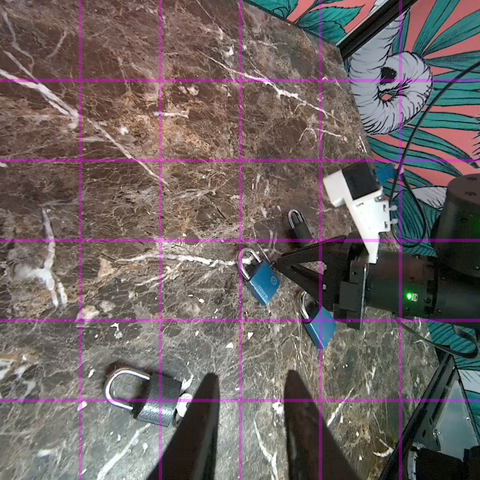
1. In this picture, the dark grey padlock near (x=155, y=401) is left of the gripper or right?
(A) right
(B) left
(B) left
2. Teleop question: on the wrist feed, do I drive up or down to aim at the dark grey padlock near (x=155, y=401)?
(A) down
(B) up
(A) down
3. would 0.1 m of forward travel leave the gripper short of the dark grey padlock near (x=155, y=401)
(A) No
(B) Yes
(A) No
